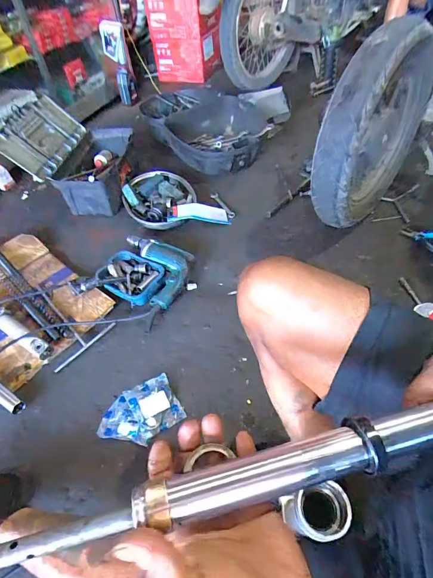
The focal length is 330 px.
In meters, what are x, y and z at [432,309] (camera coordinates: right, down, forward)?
(0.527, 0.050, 0.810)

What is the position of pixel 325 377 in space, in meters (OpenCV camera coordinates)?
(0.129, 0.105, 0.395)

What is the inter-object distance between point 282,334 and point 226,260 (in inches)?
26.01

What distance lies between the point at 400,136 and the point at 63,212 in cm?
109.7

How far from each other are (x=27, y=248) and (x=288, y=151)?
107.2cm

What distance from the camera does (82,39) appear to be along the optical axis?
140.7cm

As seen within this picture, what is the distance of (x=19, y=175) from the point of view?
4.222 feet

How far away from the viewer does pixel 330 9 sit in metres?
1.557

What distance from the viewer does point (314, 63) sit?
1684 mm

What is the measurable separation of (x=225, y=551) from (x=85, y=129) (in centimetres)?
136.2

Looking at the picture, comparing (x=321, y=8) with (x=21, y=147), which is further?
(x=321, y=8)

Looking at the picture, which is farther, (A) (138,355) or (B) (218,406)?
(A) (138,355)

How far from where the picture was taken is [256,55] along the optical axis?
1495 millimetres

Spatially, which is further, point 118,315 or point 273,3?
point 273,3

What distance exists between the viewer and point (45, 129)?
3.714 ft

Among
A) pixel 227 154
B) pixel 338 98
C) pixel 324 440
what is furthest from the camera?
pixel 227 154

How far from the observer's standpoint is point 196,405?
29.10 inches

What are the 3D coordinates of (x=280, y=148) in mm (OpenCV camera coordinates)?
(266, -586, 1395)

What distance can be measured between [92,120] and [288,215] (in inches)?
37.78

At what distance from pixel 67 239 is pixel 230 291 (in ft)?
2.046

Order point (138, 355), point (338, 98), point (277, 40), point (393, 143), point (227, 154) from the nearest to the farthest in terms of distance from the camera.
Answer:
point (338, 98) < point (138, 355) < point (393, 143) < point (227, 154) < point (277, 40)

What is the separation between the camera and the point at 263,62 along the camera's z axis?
1.546 meters

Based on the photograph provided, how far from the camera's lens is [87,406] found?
75.9cm
